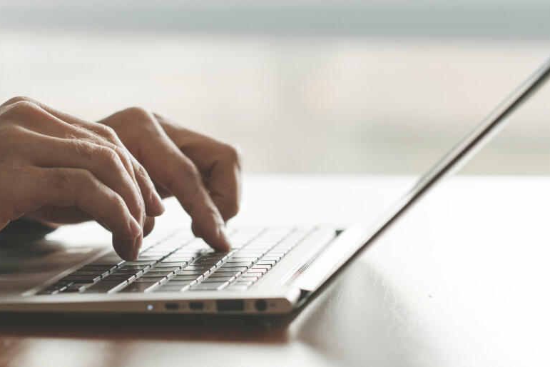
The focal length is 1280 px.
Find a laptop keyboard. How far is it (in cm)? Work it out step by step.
Location: (184, 265)
Edges: (40, 291), (312, 230)
Size in pixels = sqrt((312 - 40)**2 + (291 - 230)**2) = 279 px
True size ~ 18.0 cm
Depth = focal length * true size / size in pixels = 1280 * 18.0 / 279 = 82.6 cm
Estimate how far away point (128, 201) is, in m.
0.820
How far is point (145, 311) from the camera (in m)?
0.715
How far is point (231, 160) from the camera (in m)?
1.020
